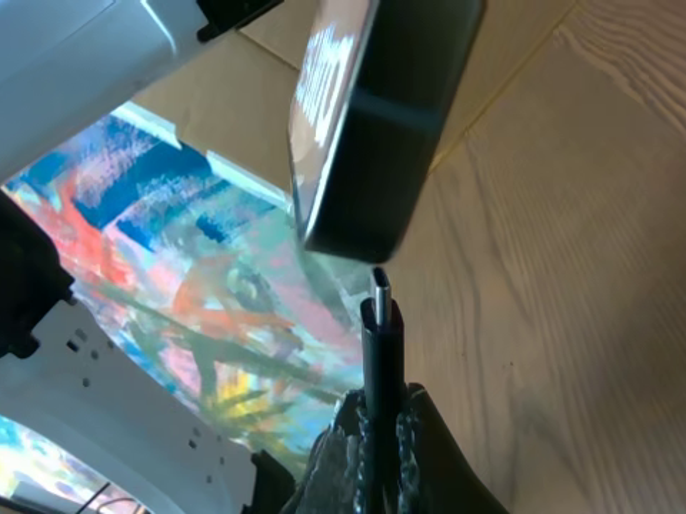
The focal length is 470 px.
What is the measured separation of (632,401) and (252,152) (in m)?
0.690

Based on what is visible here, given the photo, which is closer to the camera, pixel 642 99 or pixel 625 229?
pixel 625 229

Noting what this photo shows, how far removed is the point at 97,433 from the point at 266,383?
0.940 m

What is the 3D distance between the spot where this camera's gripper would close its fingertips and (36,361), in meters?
0.245

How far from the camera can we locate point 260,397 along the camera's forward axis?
1.236 meters

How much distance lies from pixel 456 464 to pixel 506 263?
43.3 centimetres

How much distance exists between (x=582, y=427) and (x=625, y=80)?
0.338m

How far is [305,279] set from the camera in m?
0.980

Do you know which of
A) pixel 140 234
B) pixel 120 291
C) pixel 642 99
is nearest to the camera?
pixel 642 99

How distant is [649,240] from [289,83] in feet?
1.900

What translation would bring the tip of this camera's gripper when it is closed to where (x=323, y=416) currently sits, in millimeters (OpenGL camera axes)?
(-56, -395, -1163)

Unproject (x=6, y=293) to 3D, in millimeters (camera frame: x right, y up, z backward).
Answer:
(-182, -20, -261)

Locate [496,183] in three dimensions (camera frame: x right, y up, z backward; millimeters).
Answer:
(191, 92, -565)

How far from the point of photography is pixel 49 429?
268 mm

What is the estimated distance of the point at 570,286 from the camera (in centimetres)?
37.1

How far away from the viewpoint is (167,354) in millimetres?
1169

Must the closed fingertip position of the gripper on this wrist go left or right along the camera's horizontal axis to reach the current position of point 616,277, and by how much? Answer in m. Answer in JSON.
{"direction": "right", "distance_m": 0.200}

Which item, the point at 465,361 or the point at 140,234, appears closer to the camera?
the point at 465,361

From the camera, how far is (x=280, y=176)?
0.836m

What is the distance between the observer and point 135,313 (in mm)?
1095

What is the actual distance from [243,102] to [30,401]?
603 mm

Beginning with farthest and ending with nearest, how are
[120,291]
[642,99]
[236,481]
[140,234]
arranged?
1. [120,291]
2. [140,234]
3. [642,99]
4. [236,481]

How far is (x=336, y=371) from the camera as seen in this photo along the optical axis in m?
1.144

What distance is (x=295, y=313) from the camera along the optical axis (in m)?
1.042

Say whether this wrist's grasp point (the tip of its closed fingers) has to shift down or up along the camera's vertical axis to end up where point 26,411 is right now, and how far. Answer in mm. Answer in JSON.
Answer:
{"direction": "down", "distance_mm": 49}

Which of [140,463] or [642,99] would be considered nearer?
[140,463]

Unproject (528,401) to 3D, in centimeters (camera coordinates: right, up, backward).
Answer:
(14.5, -11.4, -35.4)
